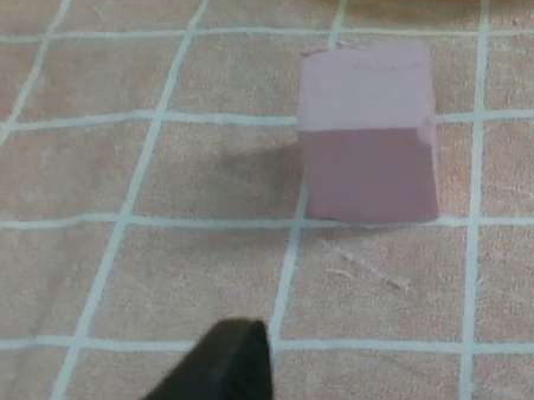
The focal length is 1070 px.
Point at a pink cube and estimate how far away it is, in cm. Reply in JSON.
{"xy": [368, 84], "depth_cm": 27.9}
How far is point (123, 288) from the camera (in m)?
0.28
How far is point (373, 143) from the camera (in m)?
0.27
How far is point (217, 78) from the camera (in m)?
0.34
